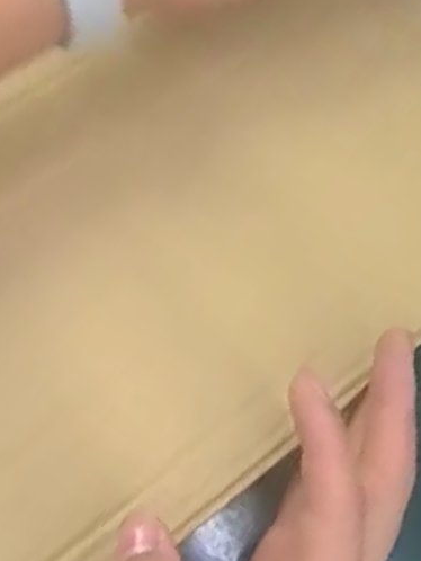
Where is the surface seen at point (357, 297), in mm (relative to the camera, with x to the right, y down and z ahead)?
(62, 7, 362)

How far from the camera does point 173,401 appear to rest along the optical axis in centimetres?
34.8

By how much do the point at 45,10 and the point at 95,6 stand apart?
0.020m

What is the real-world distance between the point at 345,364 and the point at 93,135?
152mm

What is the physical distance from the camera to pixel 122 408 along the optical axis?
1.138 feet

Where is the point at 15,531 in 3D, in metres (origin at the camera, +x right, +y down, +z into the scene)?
(-0.073, 0.093, 0.330)

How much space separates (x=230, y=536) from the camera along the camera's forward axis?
1.200ft

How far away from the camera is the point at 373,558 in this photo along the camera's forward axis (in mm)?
294

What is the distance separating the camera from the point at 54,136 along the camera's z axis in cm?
38.8

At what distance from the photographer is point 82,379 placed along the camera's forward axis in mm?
353

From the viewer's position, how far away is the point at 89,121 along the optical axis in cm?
39.1

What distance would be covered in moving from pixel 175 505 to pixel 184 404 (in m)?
0.039

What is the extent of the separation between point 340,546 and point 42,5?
226 millimetres

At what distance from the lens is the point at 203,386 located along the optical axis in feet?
1.148

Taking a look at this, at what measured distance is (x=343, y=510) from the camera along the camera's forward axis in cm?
27.3

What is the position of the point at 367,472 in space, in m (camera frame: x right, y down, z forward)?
(0.053, 0.065, 0.299)
